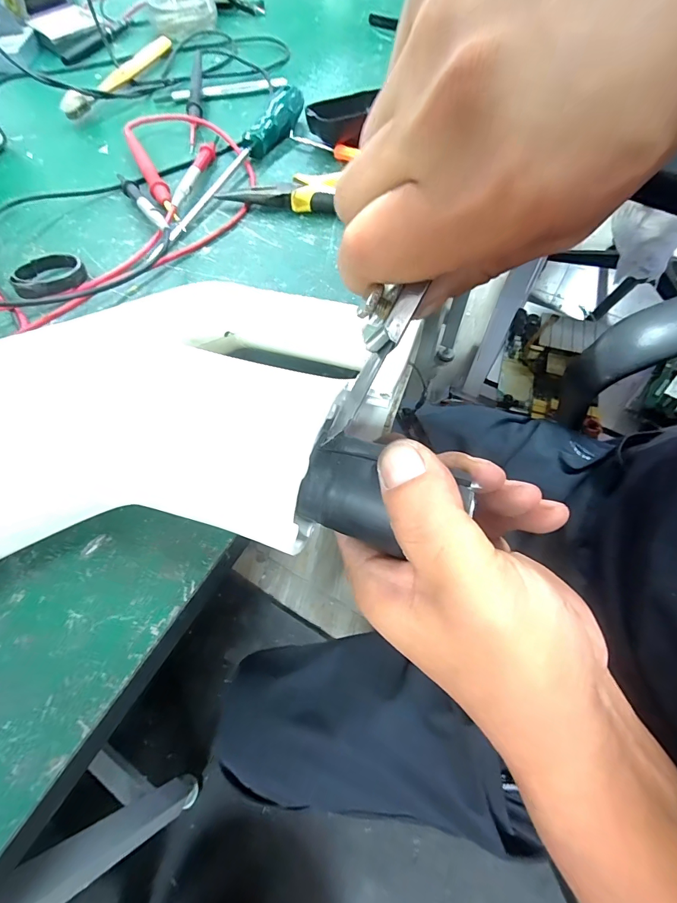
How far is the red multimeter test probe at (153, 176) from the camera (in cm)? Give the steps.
Edges: (137, 120), (170, 222)
True span across the view ≈ 8.8 cm
Span in the image = √((170 − 137)² + (222 − 120)²) = 107 px
Focal length ≈ 400 px
Distance from the camera = focal length × true span / span in the image = 400 × 8.8 / 107 = 32.9 cm
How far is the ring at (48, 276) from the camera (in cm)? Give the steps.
Edges: (12, 287), (85, 265)
True span across the view ≈ 5.2 cm
Span in the image = √((85 − 12)² + (287 − 265)²) = 76 px
Distance from the camera = focal length × true span / span in the image = 400 × 5.2 / 76 = 27.4 cm
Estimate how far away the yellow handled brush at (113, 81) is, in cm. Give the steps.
Edges: (62, 111), (169, 39)
True span across the view ≈ 13.7 cm
Span in the image = √((169 − 62)² + (111 − 39)²) = 129 px
Distance from the camera = focal length × true span / span in the image = 400 × 13.7 / 129 = 42.5 cm
